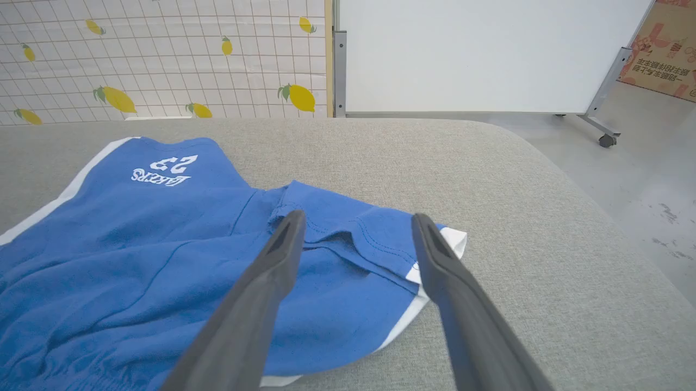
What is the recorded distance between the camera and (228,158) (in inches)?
12.40

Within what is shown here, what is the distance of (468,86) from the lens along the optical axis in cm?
107.4

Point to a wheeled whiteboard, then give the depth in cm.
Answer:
(478,55), 99.9 cm

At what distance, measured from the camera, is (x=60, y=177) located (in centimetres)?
27.5

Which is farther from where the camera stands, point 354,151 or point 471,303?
point 354,151

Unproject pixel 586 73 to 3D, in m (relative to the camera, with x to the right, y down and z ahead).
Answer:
(0.980, -0.500, 1.068)

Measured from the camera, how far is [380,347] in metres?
0.17

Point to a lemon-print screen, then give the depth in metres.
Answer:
[162, 55], 0.762 metres

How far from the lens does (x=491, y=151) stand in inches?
14.72

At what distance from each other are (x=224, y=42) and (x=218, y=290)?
2.677 feet

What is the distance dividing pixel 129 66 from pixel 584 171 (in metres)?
1.61

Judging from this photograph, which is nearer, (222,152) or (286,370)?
(286,370)

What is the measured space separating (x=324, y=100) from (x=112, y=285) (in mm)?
814

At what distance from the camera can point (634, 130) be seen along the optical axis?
1299 millimetres

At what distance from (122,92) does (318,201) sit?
956 millimetres

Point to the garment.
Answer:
(136, 244)

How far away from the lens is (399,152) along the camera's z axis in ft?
1.14

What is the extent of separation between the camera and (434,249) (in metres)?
0.09

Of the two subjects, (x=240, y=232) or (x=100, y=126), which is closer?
(x=240, y=232)

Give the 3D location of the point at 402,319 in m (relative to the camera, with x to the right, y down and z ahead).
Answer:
(0.035, 0.082, 0.176)
